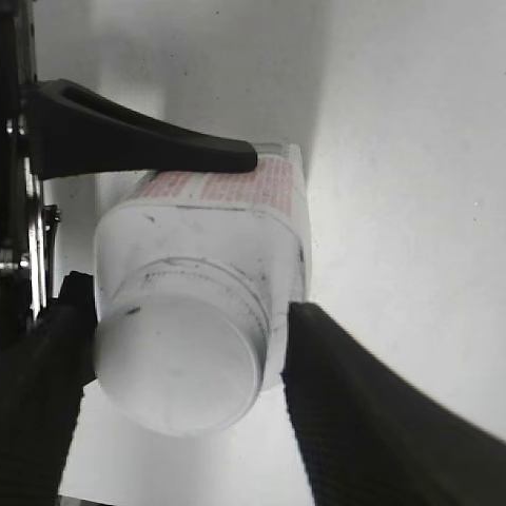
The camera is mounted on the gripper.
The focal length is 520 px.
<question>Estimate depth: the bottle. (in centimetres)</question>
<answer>12 centimeters</answer>
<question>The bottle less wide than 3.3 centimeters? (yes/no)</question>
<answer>No</answer>
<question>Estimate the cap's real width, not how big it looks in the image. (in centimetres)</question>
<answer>4 centimeters</answer>
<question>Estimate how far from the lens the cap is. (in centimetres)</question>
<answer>11 centimeters</answer>
